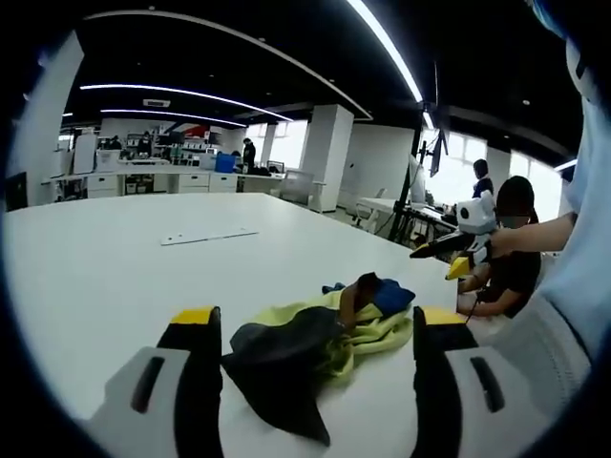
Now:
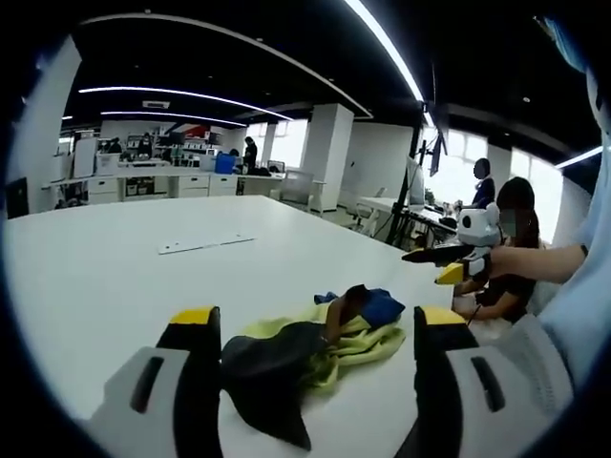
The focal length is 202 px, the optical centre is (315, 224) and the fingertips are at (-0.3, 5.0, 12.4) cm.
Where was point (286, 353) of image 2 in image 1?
[302, 338]
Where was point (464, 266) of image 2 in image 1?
[469, 258]
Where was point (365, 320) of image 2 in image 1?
[377, 308]
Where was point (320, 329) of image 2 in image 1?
[335, 316]
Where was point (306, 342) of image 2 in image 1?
[323, 327]
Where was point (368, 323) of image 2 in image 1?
[380, 312]
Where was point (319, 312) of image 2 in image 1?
[332, 298]
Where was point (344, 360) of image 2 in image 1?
[358, 348]
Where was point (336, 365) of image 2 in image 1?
[351, 354]
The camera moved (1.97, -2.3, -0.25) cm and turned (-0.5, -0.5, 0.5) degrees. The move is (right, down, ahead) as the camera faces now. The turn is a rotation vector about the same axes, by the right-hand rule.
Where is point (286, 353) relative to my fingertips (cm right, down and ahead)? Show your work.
In image 1: (302, 338)
Lens distortion: too large to triangulate
Estimated depth ≈ 17.1 cm
Right of the camera ≈ -2.9 cm
Down from the camera ≈ 13.0 cm
Offset = (right, down, depth) − fingertips = (-2.9, 13.0, 17.1) − (-0.3, 5.0, 12.4) = (-2.6, 8.0, 4.7) cm
Between the fingers? no
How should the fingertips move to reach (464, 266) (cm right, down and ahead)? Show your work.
In image 1: (469, 258)
Lens distortion: too large to triangulate
Estimated depth ≈ 23.0 cm
Right of the camera ≈ 21.8 cm
Down from the camera ≈ 6.2 cm
Offset = (right, down, depth) − fingertips = (21.8, 6.2, 23.0) − (-0.3, 5.0, 12.4) = (22.1, 1.2, 10.6) cm
Between the fingers? no
